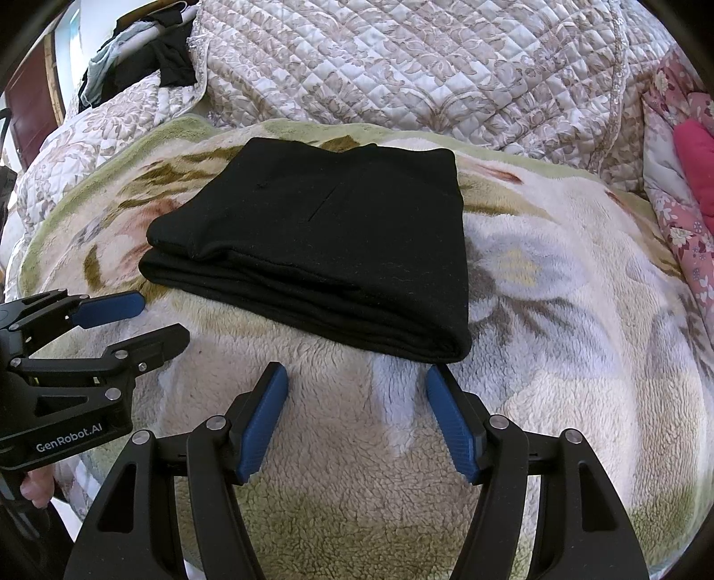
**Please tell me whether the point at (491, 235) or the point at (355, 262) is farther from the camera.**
point at (491, 235)

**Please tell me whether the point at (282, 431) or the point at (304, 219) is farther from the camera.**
point at (304, 219)

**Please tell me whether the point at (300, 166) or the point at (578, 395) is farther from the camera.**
point at (300, 166)

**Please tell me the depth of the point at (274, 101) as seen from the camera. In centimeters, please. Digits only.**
38.1

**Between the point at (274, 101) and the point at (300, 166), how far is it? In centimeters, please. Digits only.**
30.9

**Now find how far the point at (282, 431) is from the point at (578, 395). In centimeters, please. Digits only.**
14.2

